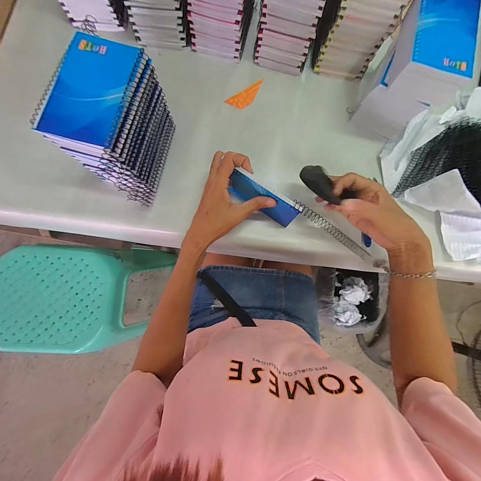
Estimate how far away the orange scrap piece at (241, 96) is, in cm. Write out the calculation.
Edges: (225, 102), (262, 80)
True span ≈ 8.2 cm
Apparent span = sqrt((262 - 225)^2 + (102 - 80)^2) = 43 px
Focal length ≈ 230 px
Distance = focal length * true span / apparent span = 230 * 8.2 / 43 = 43.9 cm
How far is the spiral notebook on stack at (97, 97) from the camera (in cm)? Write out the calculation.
Edges: (108, 39), (66, 140)
True span ≈ 12.2 cm
Apparent span = sqrt((108 - 66)^2 + (140 - 39)^2) = 109 px
Distance = focal length * true span / apparent span = 230 * 12.2 / 109 = 25.7 cm
